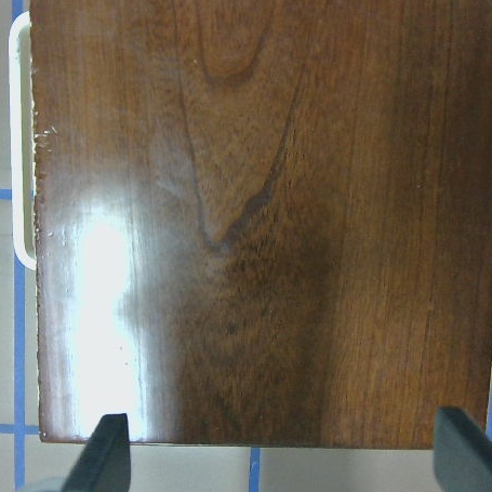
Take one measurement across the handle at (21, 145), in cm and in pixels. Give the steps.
Real size ≈ 16.1 cm
Endpoints: (18, 16), (24, 265)
Size in pixels = sqrt((24 - 18)^2 + (265 - 16)^2) = 249 px
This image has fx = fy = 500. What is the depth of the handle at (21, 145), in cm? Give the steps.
Depth = focal length * real size / size in pixels = 500 * 16.1 / 249 = 32.3 cm
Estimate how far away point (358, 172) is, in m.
0.279
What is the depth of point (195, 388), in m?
0.293
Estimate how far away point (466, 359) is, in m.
0.292
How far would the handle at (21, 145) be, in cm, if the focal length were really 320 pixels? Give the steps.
Depth = focal length * real size / size in pixels = 320 * 16.1 / 249 = 20.7 cm
